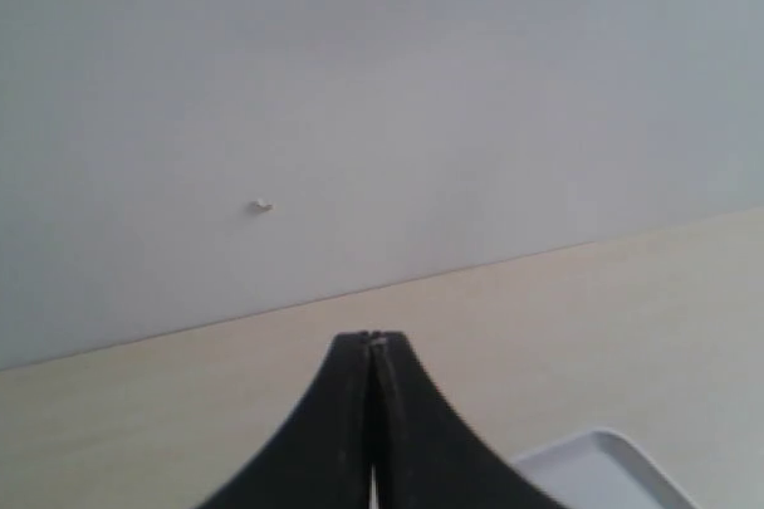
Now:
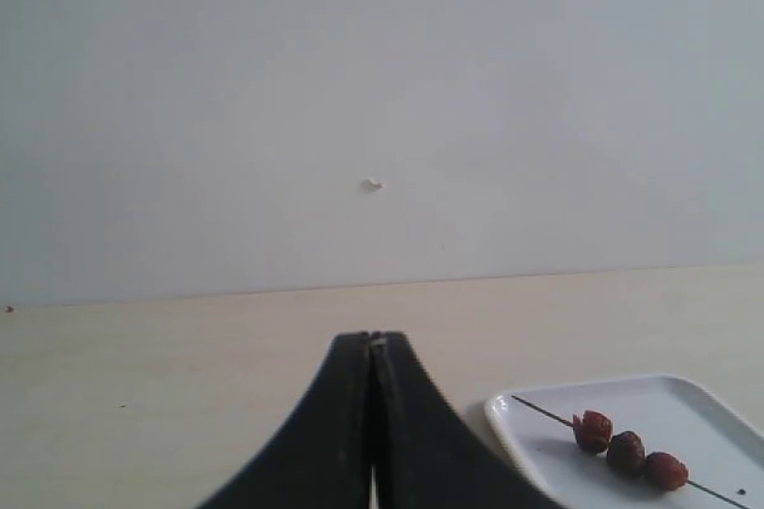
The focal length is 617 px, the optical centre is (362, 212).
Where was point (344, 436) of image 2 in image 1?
on the gripper
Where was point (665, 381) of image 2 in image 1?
[592, 438]
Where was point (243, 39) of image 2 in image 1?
[65, 48]
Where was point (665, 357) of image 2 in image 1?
[582, 393]
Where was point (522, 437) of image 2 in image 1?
out of view
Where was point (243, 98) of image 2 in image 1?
[74, 127]
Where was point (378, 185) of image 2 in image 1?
[267, 206]
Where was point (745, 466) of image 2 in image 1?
out of view
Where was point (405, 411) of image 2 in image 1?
on the gripper
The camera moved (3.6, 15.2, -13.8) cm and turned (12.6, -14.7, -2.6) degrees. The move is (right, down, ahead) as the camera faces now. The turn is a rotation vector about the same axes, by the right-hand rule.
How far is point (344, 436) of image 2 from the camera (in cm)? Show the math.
Match in image 1: it moves with the camera, so can't triangulate
Depth ≈ 8.0 cm
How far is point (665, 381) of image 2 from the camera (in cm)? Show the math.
Match in image 1: (592, 438)
Lens distortion: small
With the camera's turn undone = (592, 438) rotated by (-12.6, 14.7, 2.6) degrees = (827, 680)
Disparity in y = 680 - 381 = 299 px
Pixels from centre = 680 - 212 = 468 px
Depth = (focal length * move down - pixels from centre * move ahead) / disparity = (617 * 15.2 - 468 * (-13.8)) / 299 = (9378.4 - (-6458.4)) / 299 = 15836.8 / 299 = 53.0 cm
